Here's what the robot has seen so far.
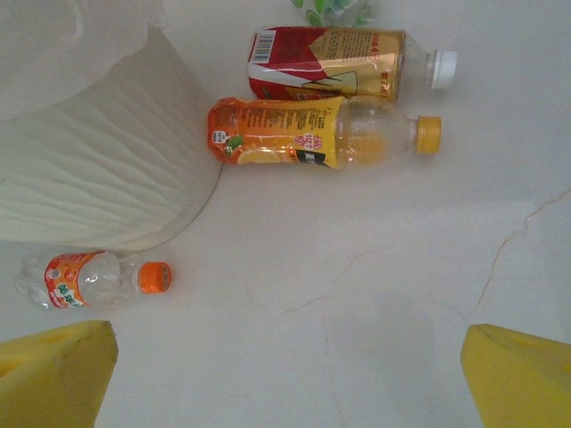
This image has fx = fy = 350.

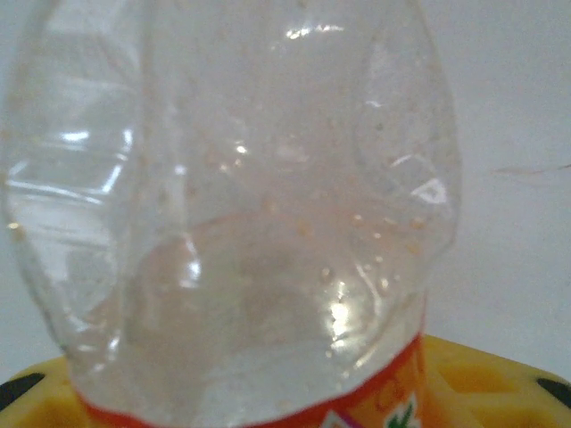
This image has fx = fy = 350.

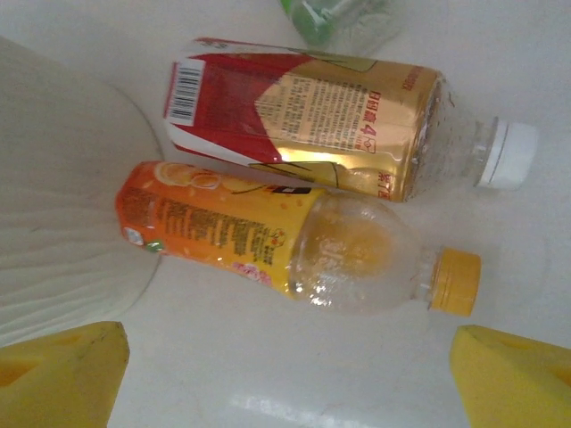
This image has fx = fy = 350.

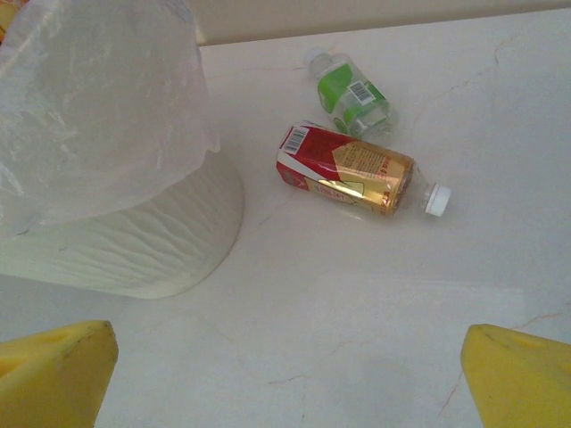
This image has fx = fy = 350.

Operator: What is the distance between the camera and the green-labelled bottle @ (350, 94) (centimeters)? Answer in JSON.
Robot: {"estimate_cm": 39.7}
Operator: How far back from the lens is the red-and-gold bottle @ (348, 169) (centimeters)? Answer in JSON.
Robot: {"estimate_cm": 35.4}
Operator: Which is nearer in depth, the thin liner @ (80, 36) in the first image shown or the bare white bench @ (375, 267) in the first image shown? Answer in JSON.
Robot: {"estimate": "thin liner"}
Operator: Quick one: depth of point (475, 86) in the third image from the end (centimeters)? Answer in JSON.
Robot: {"estimate_cm": 12.1}
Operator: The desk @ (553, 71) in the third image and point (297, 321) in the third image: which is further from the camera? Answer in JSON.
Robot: {"estimate": "point (297, 321) in the third image"}
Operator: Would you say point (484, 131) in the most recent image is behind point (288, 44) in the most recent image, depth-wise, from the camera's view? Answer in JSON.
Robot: {"estimate": false}
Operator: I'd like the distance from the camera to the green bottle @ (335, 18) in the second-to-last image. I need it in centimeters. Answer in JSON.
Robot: {"estimate_cm": 17.5}
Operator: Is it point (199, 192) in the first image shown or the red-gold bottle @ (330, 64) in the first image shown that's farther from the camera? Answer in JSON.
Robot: {"estimate": "point (199, 192) in the first image shown"}
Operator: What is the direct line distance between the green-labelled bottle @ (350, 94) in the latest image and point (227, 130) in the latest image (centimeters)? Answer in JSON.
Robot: {"estimate_cm": 18.5}
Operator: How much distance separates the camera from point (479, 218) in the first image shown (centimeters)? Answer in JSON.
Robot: {"estimate_cm": 29.2}
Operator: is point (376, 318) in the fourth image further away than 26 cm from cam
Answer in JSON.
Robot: {"estimate": true}
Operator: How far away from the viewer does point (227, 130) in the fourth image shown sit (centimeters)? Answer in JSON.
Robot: {"estimate_cm": 49.6}
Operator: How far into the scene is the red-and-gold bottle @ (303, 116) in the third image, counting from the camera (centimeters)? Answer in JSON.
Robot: {"estimate_cm": 16.3}
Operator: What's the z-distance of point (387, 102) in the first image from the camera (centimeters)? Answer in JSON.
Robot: {"estimate_cm": 29.0}
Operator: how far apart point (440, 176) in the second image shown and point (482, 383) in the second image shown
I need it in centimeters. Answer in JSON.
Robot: {"estimate_cm": 5.6}
